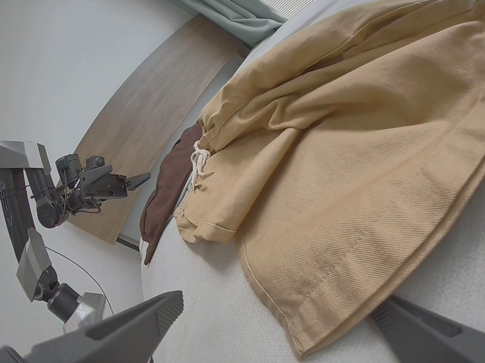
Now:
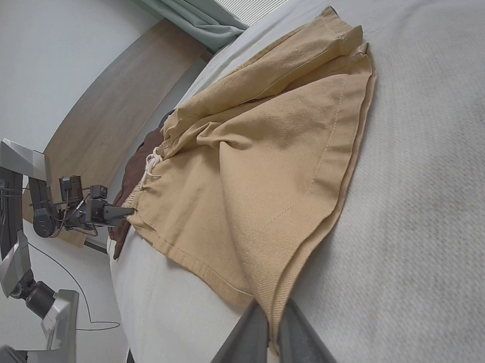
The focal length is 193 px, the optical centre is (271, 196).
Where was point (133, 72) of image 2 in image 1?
[169, 68]
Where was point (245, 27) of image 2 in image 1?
[284, 20]
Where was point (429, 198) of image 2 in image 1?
out of view
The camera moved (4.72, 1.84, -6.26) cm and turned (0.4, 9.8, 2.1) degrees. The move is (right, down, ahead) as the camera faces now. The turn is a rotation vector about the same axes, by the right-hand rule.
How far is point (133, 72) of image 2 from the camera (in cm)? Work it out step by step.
Same point in image 1: (169, 68)
Lens distortion: too large to triangulate
Depth by eye ≈ 84.5 cm
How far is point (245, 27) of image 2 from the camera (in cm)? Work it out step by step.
Same point in image 1: (284, 20)
Lens distortion: too large to triangulate
Depth by eye ≈ 98.1 cm
